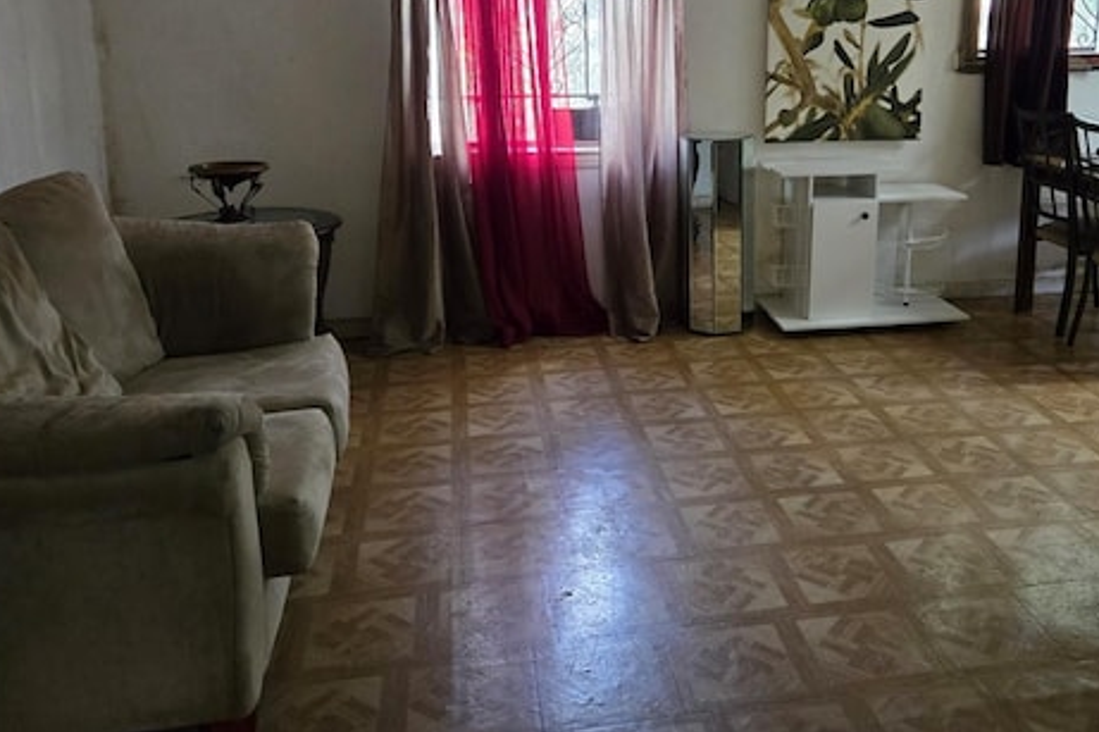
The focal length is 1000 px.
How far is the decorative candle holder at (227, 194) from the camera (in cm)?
367.6
